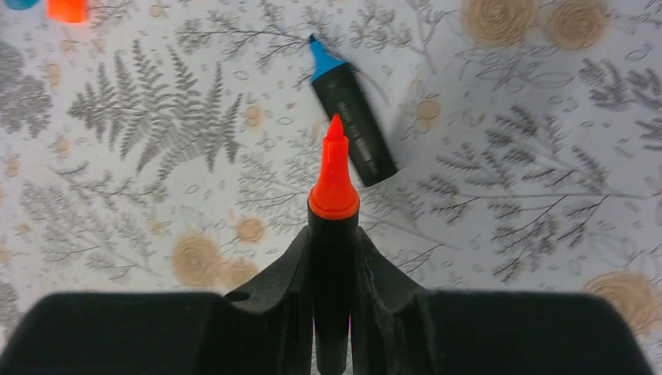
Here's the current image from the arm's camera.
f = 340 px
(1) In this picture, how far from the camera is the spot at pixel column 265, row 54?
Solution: around 22.6 centimeters
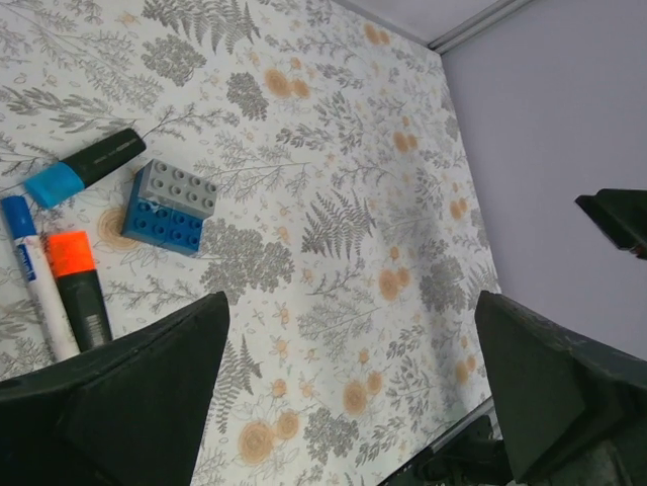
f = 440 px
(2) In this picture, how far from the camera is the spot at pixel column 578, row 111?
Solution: around 77.9 centimeters
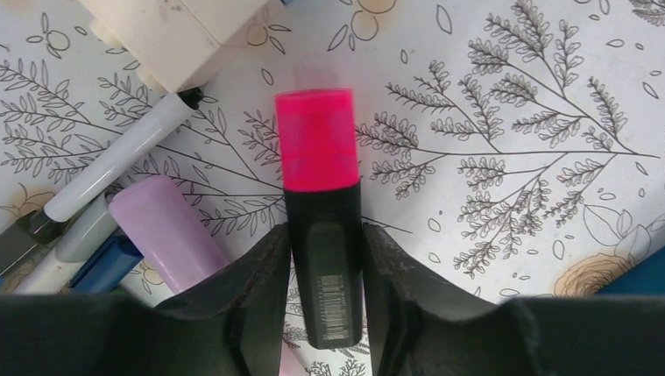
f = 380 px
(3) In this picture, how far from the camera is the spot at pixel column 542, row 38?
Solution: around 12.9 centimeters
